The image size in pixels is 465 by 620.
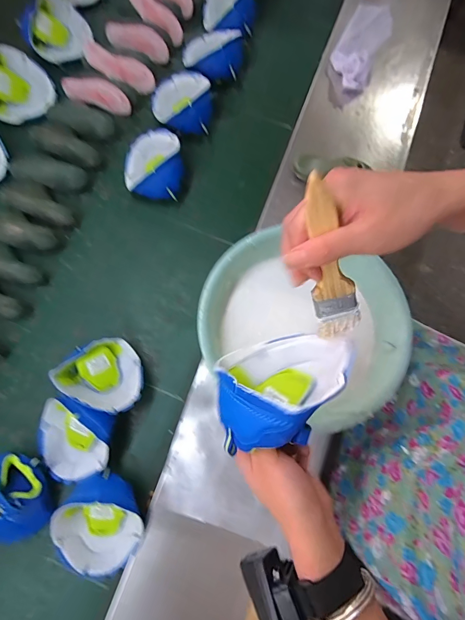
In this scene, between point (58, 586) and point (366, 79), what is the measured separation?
1114 millimetres

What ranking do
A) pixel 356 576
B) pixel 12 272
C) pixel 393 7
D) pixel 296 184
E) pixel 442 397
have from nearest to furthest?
1. pixel 356 576
2. pixel 442 397
3. pixel 12 272
4. pixel 296 184
5. pixel 393 7

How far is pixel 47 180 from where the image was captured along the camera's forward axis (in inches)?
26.23

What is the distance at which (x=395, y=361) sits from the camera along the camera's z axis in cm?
51.4

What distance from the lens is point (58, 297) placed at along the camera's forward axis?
2.120 feet

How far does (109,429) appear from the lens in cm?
54.2

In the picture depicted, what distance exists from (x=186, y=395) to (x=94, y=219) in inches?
15.58

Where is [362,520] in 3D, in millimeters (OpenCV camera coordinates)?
(204, 332, 546)

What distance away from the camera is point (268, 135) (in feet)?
2.512

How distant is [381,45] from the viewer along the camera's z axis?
2.849 feet

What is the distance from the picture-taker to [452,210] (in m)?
0.240

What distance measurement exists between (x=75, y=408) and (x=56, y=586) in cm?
29.1

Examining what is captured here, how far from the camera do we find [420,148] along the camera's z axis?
5.059 ft

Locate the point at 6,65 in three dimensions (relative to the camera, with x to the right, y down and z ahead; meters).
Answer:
(-0.453, -0.490, 0.695)

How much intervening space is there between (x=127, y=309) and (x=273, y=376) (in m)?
0.384

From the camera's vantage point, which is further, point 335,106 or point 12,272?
point 335,106

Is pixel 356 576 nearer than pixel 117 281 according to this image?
Yes

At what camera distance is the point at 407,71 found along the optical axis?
823 millimetres

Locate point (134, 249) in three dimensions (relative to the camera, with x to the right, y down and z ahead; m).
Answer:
(-0.195, -0.121, 0.692)

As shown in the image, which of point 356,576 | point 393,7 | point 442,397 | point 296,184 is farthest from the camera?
point 393,7

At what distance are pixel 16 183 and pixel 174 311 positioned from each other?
1.303 feet

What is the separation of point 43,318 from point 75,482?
0.953ft

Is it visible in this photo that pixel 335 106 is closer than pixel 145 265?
No
